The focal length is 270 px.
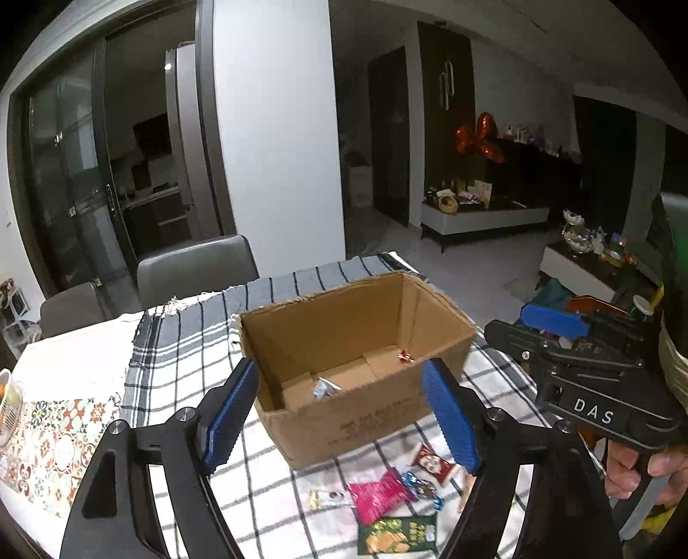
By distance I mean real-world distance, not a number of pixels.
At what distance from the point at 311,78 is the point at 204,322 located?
48.35 inches

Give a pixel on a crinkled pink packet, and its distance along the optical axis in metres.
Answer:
[379,494], 0.220 metres

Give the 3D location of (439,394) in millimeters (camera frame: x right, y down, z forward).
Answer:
(41, 42, 100)

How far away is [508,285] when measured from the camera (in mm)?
1827

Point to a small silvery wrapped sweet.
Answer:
(325, 388)

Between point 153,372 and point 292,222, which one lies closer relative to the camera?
point 153,372

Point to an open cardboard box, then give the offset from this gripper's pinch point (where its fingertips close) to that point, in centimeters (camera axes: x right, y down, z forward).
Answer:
[356,369], offset (2.5, 8.6, 27.1)

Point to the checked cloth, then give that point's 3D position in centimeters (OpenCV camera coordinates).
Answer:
(180, 344), at (-33.6, 10.8, 47.4)

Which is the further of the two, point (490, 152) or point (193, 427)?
point (490, 152)

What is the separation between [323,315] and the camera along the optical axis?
1.128ft

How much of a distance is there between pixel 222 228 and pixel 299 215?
426mm

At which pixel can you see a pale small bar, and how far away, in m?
(328, 500), 0.233 m

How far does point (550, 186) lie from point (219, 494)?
4172 millimetres

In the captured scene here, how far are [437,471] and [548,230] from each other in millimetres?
3995

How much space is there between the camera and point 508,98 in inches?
77.13

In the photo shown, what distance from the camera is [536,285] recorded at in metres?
1.782

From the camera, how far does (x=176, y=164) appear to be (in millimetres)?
1198

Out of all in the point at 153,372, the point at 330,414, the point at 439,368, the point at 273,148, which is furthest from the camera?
the point at 273,148

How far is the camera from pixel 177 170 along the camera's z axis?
1.218 m

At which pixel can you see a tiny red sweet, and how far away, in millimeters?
(404, 355), 407 millimeters

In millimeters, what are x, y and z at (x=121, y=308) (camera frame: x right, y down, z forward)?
(-1508, 106, 1347)

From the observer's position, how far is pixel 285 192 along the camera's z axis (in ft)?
4.235

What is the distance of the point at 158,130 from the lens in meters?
2.262
